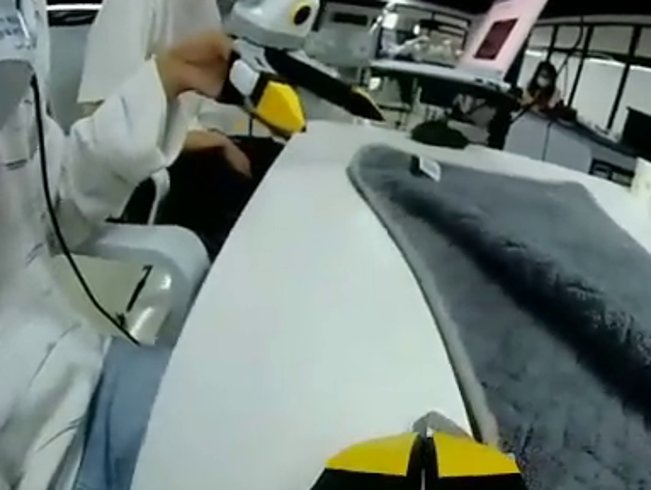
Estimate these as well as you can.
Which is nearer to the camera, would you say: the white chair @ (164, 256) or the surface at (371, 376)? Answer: Looks like the surface at (371, 376).
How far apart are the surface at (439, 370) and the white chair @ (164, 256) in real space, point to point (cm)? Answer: I get 33.6 cm.
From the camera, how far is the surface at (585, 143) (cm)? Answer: About 175.4 cm.
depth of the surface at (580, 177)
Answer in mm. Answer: Looks like 593 mm.
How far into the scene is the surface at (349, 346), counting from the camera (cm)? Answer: Roughly 16.7 cm from the viewpoint.
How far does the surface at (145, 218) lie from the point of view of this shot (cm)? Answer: That's 65.7 cm.
